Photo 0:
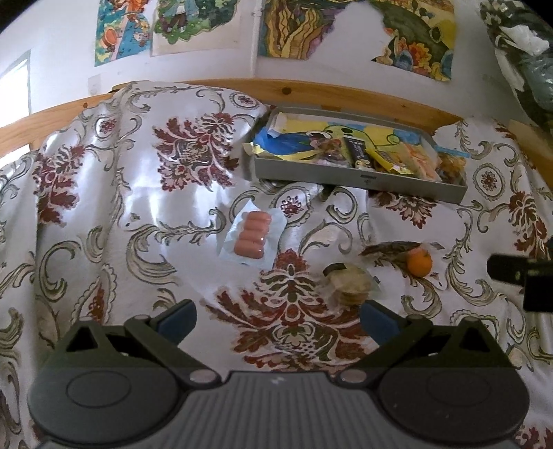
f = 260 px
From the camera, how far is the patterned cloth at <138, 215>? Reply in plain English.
262mm, roughly.
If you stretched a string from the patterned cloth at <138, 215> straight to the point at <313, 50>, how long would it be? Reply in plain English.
I get 571mm.
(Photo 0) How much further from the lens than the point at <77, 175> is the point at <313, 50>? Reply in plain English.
Just about 249mm.
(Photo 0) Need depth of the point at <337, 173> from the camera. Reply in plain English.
357mm or so.
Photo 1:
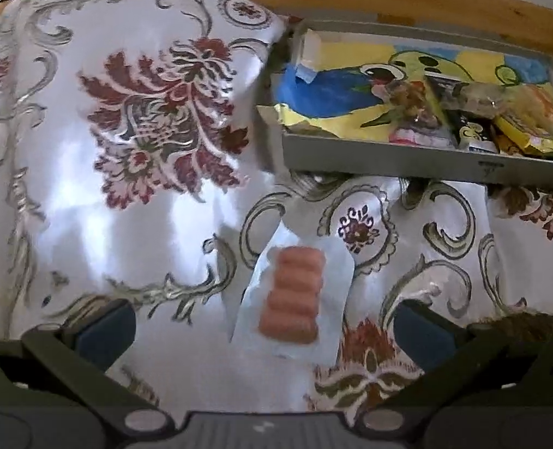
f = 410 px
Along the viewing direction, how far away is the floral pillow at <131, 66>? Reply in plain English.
325mm or so.
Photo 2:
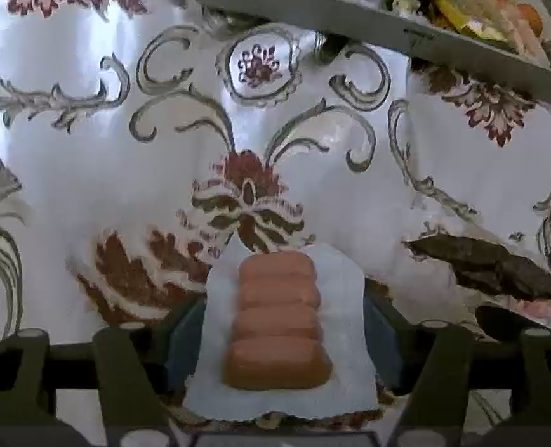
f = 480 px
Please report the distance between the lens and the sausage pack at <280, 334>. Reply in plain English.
Looks like 134mm.
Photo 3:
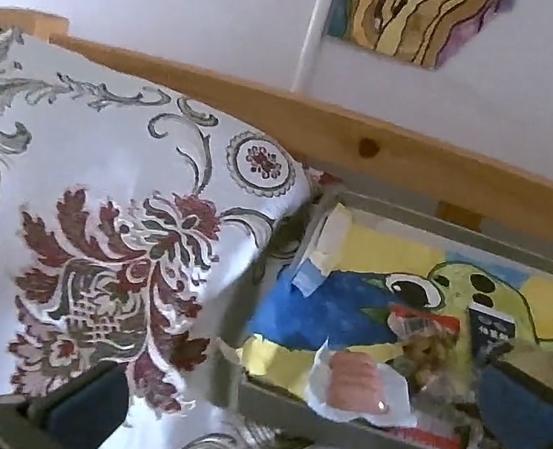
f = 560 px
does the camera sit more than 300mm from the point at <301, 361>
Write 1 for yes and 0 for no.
1
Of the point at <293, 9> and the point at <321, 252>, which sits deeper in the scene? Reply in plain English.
The point at <293, 9> is more distant.
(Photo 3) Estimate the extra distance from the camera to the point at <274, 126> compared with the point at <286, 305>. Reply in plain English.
The point at <274, 126> is 152mm farther back.
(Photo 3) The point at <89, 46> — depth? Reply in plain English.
Around 569mm.
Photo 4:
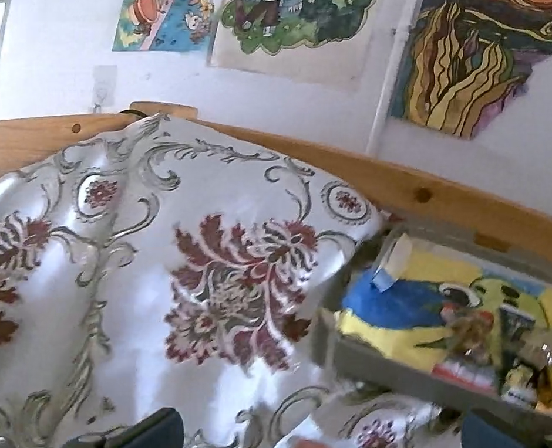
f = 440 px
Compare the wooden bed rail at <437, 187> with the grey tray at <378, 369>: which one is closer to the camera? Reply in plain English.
Closer: the grey tray
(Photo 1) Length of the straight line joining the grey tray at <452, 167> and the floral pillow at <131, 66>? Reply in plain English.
Estimated: 287mm.
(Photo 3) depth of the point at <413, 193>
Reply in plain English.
Somewhere near 532mm.
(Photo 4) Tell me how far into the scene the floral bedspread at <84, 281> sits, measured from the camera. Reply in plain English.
It's about 355mm away.
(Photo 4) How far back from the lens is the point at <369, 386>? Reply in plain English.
Estimated at 357mm.
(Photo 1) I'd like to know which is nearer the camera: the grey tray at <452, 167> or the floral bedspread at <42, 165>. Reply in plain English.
The floral bedspread, I think.
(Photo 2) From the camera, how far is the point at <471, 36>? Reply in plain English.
The depth is 326mm.
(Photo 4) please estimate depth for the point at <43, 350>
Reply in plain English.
The point at <43, 350> sits about 294mm away.
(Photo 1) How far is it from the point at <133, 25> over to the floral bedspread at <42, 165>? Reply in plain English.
I get 188mm.
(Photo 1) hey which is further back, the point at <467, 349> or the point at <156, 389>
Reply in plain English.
The point at <156, 389> is more distant.
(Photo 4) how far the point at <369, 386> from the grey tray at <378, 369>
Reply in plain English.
Roughly 31mm in a straight line.
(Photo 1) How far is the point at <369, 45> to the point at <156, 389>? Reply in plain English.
Estimated: 449mm.
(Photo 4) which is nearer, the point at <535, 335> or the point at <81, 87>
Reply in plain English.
The closer one is the point at <535, 335>.
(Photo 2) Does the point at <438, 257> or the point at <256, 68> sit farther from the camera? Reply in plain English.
That's the point at <256, 68>.
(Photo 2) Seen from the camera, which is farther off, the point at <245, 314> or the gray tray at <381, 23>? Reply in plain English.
The gray tray at <381, 23>, by depth.
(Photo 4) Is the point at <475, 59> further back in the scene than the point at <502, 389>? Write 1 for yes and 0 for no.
1
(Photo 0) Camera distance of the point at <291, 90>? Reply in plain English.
Roughly 526mm from the viewpoint.
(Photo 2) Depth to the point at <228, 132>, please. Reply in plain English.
Approximately 278mm.
